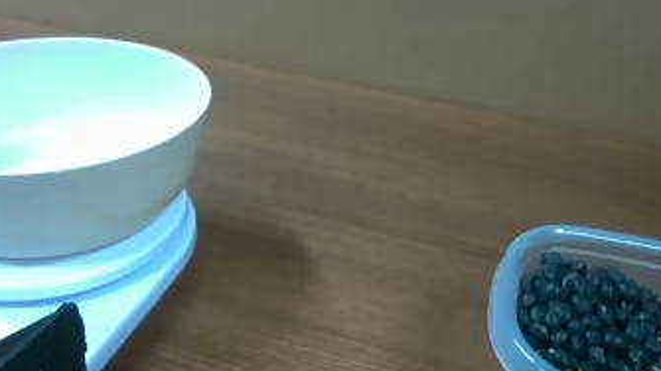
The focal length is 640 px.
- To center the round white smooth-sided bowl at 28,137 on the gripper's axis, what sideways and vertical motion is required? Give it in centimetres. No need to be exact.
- Left: 23 centimetres; down: 11 centimetres.
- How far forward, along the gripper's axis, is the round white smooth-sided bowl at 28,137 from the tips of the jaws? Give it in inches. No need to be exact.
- About 11 inches.
